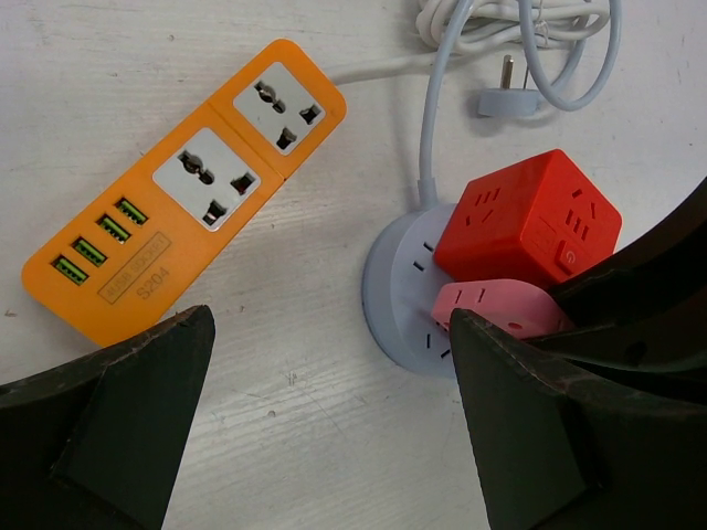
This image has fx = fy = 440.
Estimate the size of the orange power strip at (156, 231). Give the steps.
Physical size ≈ 15.7 cm
Opposite edges: (62, 317), (327, 78)
Size in the image = √((327 - 62)² + (317 - 78)²) = 357 px
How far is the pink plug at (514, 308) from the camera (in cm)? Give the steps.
Physical size ≈ 5.6 cm
Opposite edges: (437, 300), (565, 314)
Size in the image = √((565 - 437)² + (314 - 300)²) = 129 px
Depth = focal length · physical size / size in the image = 440 · 5.6 / 129 = 19.1 cm
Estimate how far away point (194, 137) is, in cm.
18.3
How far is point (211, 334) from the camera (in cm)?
15.0
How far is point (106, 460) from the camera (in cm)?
8.6
